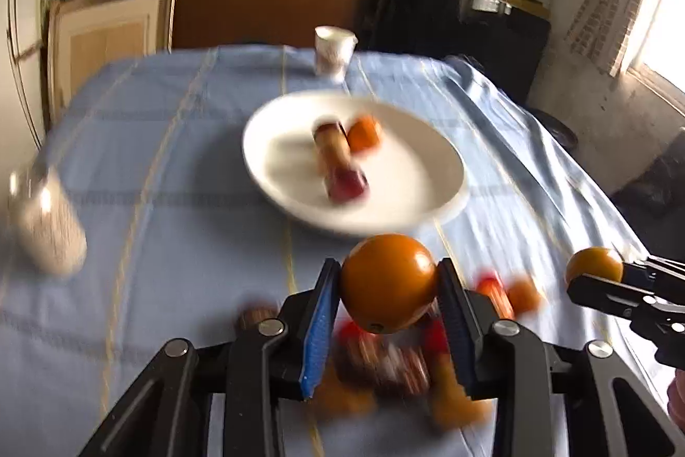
[request] If you index the photo as a matrix with rows counted from the top, does the paper cup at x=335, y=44 sit in an earlier row than the orange fruit at x=387, y=277? Format: JSON
[reply] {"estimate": "yes"}
[request] Pulling a blind down over this picture from the top, which disappears first: the paper cup or the orange fruit at x=387, y=277? Format: JSON
[reply] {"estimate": "the paper cup"}
